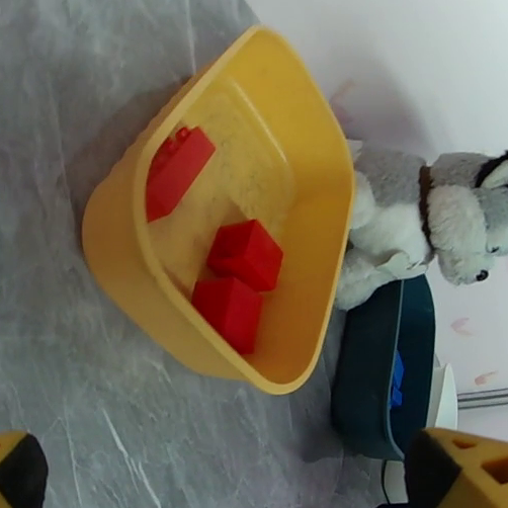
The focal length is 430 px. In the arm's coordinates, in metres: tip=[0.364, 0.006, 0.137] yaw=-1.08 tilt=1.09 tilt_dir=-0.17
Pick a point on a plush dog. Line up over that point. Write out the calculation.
Plush dog: at (457, 209)
Spot straight below the gripper: (17, 406)
Offset right in the image ≈ 0.254 m
Offset up in the image ≈ 0.140 m
Image right, in the arm's axes = (cos(yaw), sin(yaw)) = (cos(-1.08), sin(-1.08)) = (0.471, -0.882)
Image up, in the arm's axes = (-sin(yaw), cos(yaw)) = (0.882, 0.471)
Move = offset right × image right + offset up × image up = 0.254 × (0.471, -0.882) + 0.140 × (0.882, 0.471) = (0.243, -0.158) m
Goal = tip + move = (0.364, 0.006) + (0.243, -0.158) = (0.607, -0.152) m
Distance to move = √(0.243² + (-0.158)²) = 0.290 m
Lined up to begin with (within 0.02 m)? 0.290 ≥ 0.02, so no
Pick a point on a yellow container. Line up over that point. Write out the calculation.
Yellow container: at (280, 165)
Spot straight below the gripper: (17, 406)
Offset right in the image ≈ 0.213 m
Offset up in the image ≈ 0.204 m
Image right, in the arm's axes = (cos(yaw), sin(yaw)) = (cos(-1.08), sin(-1.08)) = (0.471, -0.882)
Image up, in the arm's axes = (-sin(yaw), cos(yaw)) = (0.882, 0.471)
Move = offset right × image right + offset up × image up = 0.213 × (0.471, -0.882) + 0.204 × (0.882, 0.471) = (0.280, -0.092) m
Goal = tip + move = (0.364, 0.006) + (0.280, -0.092) = (0.644, -0.086) m
Distance to move = √(0.280² + (-0.092)²) = 0.295 m
Lined up to begin with (within 0.02 m)? 0.295 ≥ 0.02, so no
